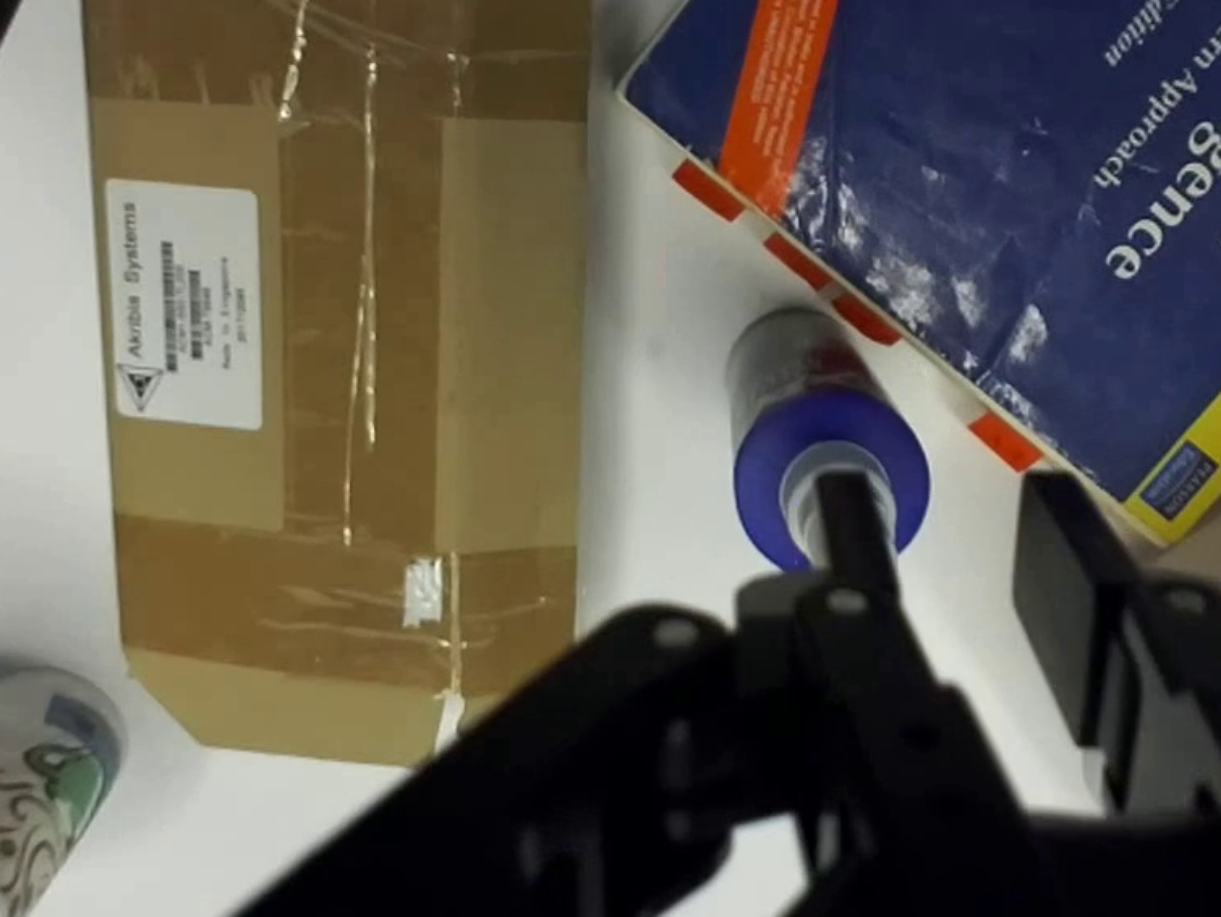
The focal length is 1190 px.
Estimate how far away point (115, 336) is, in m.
0.374
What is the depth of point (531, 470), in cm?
37.8
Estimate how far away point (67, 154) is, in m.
0.407
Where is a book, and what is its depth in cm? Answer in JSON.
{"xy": [1059, 107], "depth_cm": 37.9}
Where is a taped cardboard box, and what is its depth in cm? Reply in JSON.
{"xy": [345, 316], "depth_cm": 36.2}
